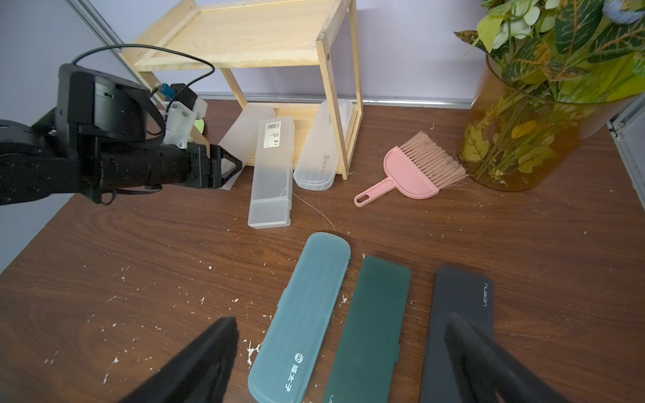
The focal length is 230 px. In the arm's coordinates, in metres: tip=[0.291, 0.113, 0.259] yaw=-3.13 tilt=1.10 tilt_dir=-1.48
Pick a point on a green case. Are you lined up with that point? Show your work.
Green case: pixel (368, 346)
Where the gripper would land, going straight down: (364, 362)
Error right in the picture ≈ 0.007 m
Error up in the picture ≈ 0.015 m
Picture right, in the arm's axes = (cos(yaw), sin(yaw)) = (cos(-3.13), sin(-3.13)) = (-1.000, -0.012)
Picture up, in the arm's axes = (-sin(yaw), cos(yaw)) = (0.012, -1.000)
Move = error right * picture right + error up * picture up = 0.007 * (-1.000, -0.012) + 0.015 * (0.012, -1.000) = (-0.007, -0.015) m
Target = tip + move = (0.291, 0.113) + (-0.007, -0.015) = (0.284, 0.098) m
Distance to move = sqrt((-0.007)^2 + (-0.015)^2) = 0.017 m
Lined up (within 0.02 m)? 0.017 < 0.02, so yes
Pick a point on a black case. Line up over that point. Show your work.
Black case: pixel (462, 294)
Where the gripper would land, going straight down: (364, 362)
Error right in the picture ≈ 0.132 m
Error up in the picture ≈ 0.068 m
Picture right, in the arm's axes = (cos(yaw), sin(yaw)) = (cos(-3.13), sin(-3.13)) = (-1.000, -0.012)
Picture up, in the arm's axes = (-sin(yaw), cos(yaw)) = (0.012, -1.000)
Move = error right * picture right + error up * picture up = 0.132 * (-1.000, -0.012) + 0.068 * (0.012, -1.000) = (-0.131, -0.070) m
Target = tip + move = (0.291, 0.113) + (-0.131, -0.070) = (0.160, 0.043) m
Distance to move = sqrt((-0.131)^2 + (-0.070)^2) = 0.149 m
Lined up before the move (within 0.02 m)? 0.149 >= 0.02, so no
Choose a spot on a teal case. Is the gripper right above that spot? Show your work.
Teal case: pixel (283, 365)
Where the gripper would land, going straight down: (364, 362)
Error right in the picture ≈ -0.103 m
Error up in the picture ≈ -0.004 m
Picture right, in the arm's axes = (cos(yaw), sin(yaw)) = (cos(-3.13), sin(-3.13)) = (-1.000, -0.012)
Picture up, in the arm's axes = (-sin(yaw), cos(yaw)) = (0.012, -1.000)
Move = error right * picture right + error up * picture up = -0.103 * (-1.000, -0.012) + (-0.004) * (0.012, -1.000) = (0.103, 0.005) m
Target = tip + move = (0.291, 0.113) + (0.103, 0.005) = (0.394, 0.118) m
Distance to move = sqrt(0.103^2 + 0.005^2) = 0.103 m
Lined up (within 0.02 m)? 0.103 >= 0.02, so no
